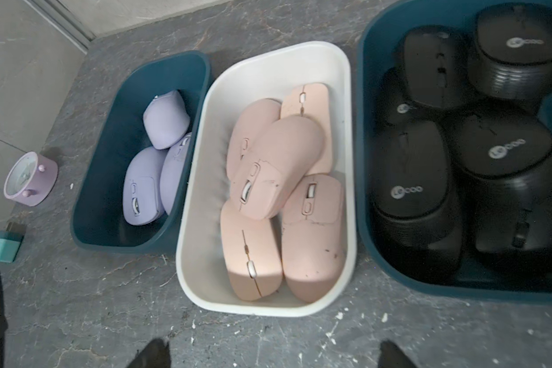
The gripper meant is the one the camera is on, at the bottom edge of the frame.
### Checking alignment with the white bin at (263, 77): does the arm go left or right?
left

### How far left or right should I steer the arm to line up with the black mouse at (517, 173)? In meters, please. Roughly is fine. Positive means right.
+0.15

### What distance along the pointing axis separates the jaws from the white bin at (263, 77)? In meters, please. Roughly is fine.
0.29

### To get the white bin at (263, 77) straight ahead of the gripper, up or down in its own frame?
up

